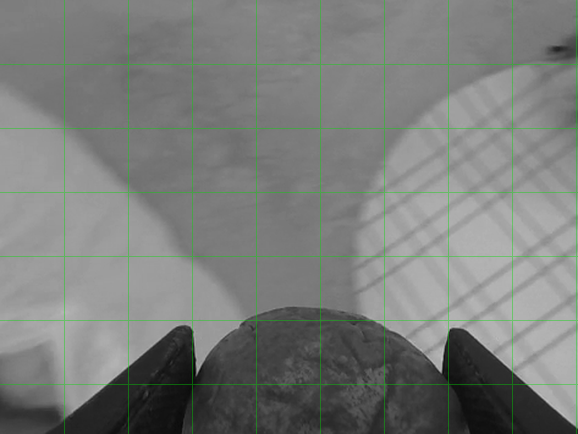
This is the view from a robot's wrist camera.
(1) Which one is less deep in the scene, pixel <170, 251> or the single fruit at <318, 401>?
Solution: the single fruit at <318, 401>
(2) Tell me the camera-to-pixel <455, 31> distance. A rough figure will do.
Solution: about 33 cm
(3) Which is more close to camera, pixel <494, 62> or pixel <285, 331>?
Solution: pixel <285, 331>
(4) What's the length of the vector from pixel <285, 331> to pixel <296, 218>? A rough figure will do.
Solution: about 23 cm
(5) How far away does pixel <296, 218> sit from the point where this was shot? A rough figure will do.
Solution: about 32 cm
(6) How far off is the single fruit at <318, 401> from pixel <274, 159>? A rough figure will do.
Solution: about 27 cm
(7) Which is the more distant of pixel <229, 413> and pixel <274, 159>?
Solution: pixel <274, 159>
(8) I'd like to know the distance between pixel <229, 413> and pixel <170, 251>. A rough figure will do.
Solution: about 27 cm
